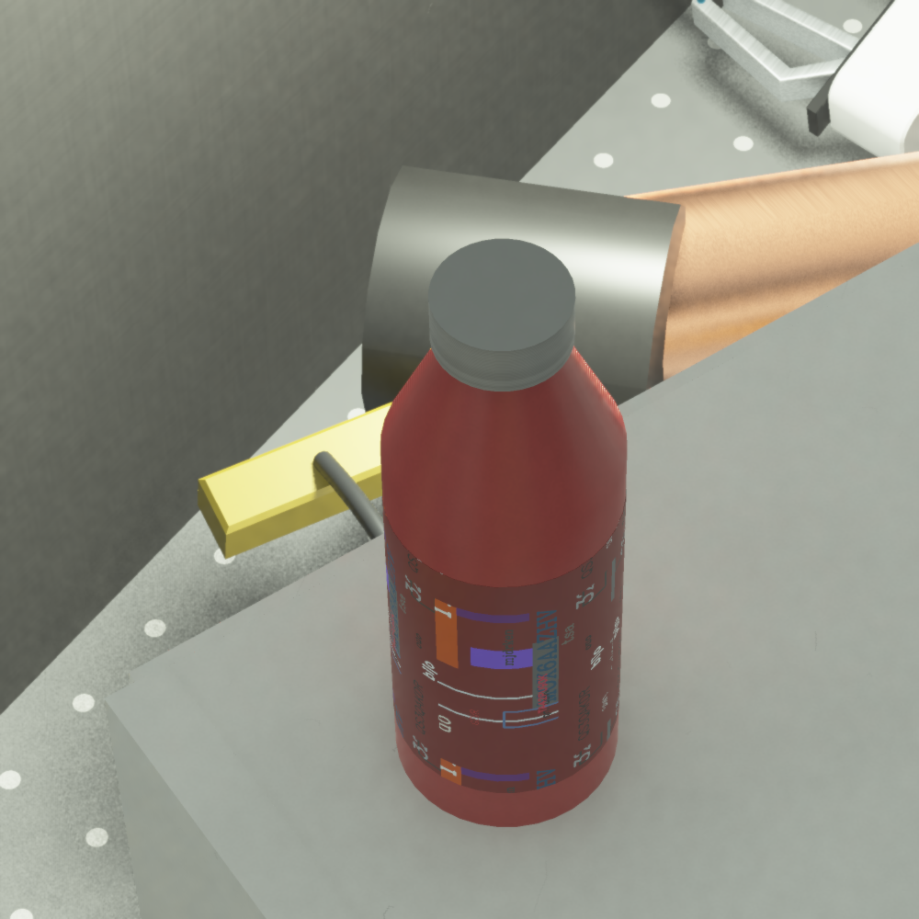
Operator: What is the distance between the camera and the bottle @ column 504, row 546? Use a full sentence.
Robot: Relative to the camera, the bottle @ column 504, row 546 sits at a depth of 77 cm.
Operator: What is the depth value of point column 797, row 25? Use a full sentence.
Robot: Point column 797, row 25 has a depth from the camera of 170 cm.
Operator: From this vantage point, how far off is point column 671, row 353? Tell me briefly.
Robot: The depth at point column 671, row 353 is 142 cm.
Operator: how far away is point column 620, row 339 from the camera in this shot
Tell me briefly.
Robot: Point column 620, row 339 is at a depth of 136 cm.
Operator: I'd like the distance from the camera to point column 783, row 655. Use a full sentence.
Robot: Along the camera's viewing axis, point column 783, row 655 is 88 cm out.
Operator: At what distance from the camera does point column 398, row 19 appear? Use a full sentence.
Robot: Point column 398, row 19 lies at roughly 162 cm from the camera.
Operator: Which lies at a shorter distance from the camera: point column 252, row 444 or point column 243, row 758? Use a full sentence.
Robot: Of point column 252, row 444 and point column 243, row 758, the lower depth value goes to point column 243, row 758.
